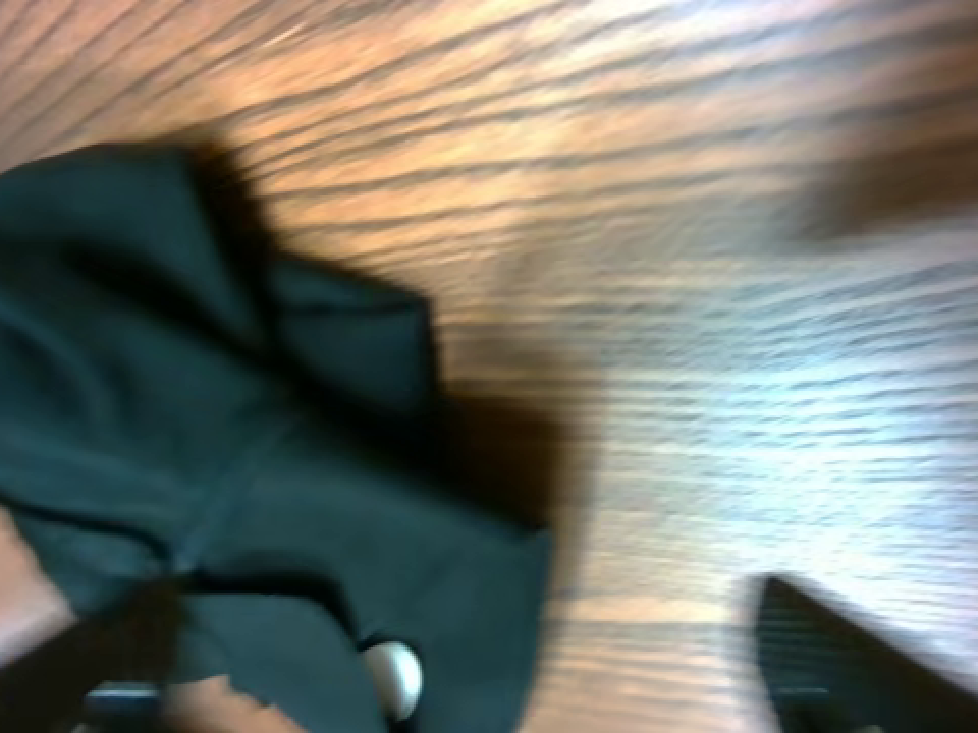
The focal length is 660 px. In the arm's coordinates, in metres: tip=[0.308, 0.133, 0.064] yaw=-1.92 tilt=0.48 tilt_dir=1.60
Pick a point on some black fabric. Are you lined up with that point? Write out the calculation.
Black fabric: pixel (129, 359)
Going straight down, the gripper lands at: (610, 351)
Offset right in the picture: about -0.114 m
Offset up in the picture: about -0.013 m
Picture right, in the arm's axes = (cos(yaw), sin(yaw)) = (cos(-1.92), sin(-1.92)) = (-0.342, -0.940)
Picture up, in the arm's axes = (-sin(yaw), cos(yaw)) = (0.940, -0.342)
Move = offset right * picture right + offset up * picture up = -0.114 * (-0.342, -0.940) + (-0.013) * (0.940, -0.342) = (0.027, 0.112) m
Target = tip + move = (0.308, 0.133) + (0.027, 0.112) = (0.335, 0.245) m
Distance to move = sqrt(0.027^2 + 0.112^2) = 0.115 m
Lined up (within 0.02 m)? 0.115 >= 0.02, so no
